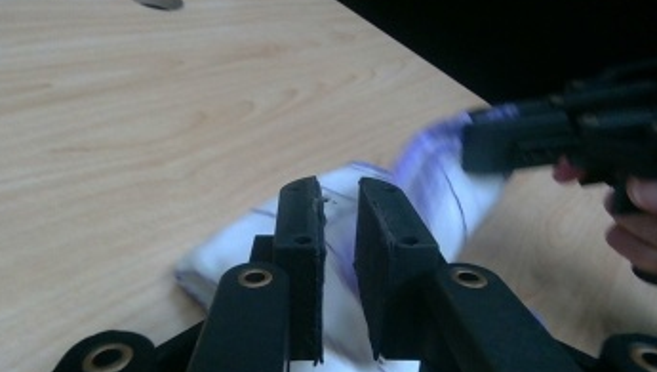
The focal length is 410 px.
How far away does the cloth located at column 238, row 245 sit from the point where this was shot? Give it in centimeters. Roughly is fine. roughly 19 centimeters
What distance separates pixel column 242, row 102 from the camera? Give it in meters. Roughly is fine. roughly 0.31 meters
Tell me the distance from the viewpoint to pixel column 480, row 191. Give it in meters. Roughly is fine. roughly 0.19 meters
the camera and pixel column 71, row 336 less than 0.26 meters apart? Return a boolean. true
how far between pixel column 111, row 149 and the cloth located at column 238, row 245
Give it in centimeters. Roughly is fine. roughly 10 centimeters
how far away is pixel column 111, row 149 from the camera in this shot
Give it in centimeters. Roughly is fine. roughly 23 centimeters
